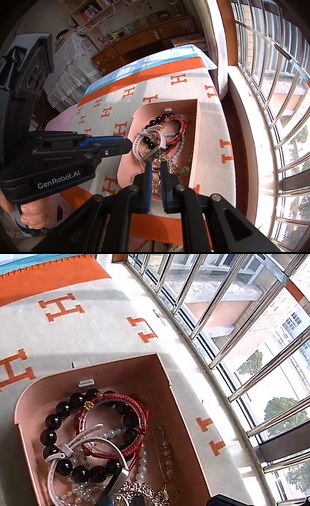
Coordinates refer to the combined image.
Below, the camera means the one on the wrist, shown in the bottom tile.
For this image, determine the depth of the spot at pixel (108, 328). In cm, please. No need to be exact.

Approx. 29 cm.

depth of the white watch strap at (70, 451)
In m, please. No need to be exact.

Approx. 0.17 m.

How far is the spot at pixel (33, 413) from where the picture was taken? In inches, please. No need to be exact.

Approx. 8 in.

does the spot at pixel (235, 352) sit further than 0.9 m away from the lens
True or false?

False.

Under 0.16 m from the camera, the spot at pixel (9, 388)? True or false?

False.

